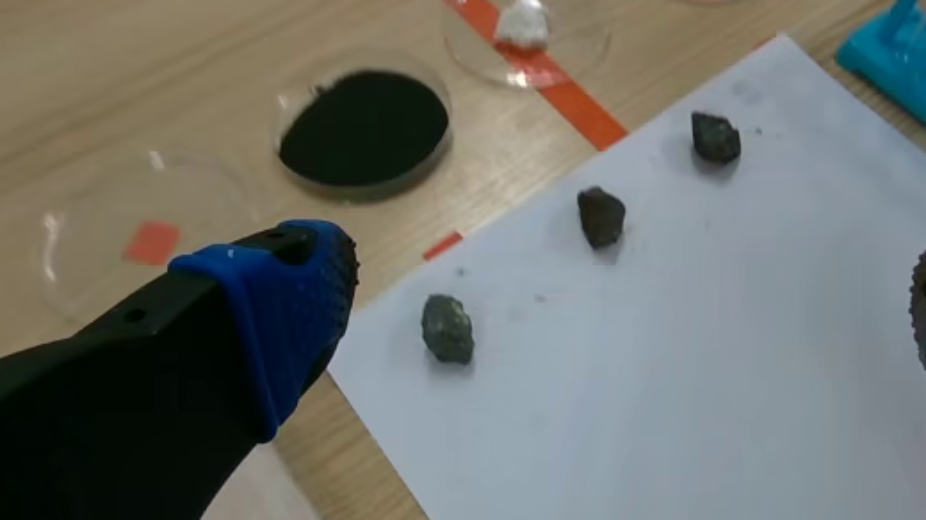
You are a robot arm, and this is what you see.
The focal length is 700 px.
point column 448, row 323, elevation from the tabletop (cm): 2
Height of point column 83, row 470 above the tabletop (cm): 21
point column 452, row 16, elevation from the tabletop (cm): 0
